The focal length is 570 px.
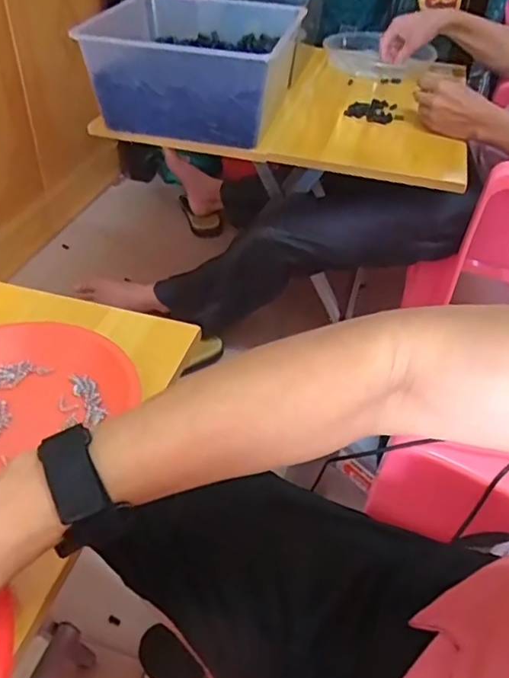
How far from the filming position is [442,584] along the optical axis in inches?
18.47

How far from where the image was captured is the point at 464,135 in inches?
36.70

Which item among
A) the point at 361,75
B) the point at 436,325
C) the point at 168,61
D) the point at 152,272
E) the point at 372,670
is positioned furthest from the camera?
the point at 152,272

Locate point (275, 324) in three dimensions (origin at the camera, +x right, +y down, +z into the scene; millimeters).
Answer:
(47, -31, 1273)

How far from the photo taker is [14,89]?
1333mm

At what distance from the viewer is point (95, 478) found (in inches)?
11.12

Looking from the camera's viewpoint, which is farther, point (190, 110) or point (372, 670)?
point (190, 110)

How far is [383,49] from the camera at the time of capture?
121.0cm

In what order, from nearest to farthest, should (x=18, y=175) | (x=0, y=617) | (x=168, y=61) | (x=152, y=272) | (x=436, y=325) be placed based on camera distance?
1. (x=436, y=325)
2. (x=0, y=617)
3. (x=168, y=61)
4. (x=18, y=175)
5. (x=152, y=272)

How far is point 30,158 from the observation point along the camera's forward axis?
4.835ft

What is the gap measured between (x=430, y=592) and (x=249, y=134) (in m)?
0.649

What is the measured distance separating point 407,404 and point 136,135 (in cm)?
76.0

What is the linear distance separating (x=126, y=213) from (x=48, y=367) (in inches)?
53.23

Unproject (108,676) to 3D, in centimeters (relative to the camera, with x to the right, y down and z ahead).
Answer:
(-19.8, 45.8, 78.6)

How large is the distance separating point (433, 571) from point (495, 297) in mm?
727

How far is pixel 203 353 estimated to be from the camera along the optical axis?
3.961 feet

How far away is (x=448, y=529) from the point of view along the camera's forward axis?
47.6 centimetres

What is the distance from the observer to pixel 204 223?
5.318 ft

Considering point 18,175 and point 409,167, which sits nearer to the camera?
point 409,167

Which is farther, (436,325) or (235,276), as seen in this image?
(235,276)

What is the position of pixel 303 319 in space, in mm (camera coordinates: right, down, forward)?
(108, -43, 1252)

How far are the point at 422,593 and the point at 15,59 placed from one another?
134.7 cm

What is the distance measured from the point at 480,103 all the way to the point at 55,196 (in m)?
1.162
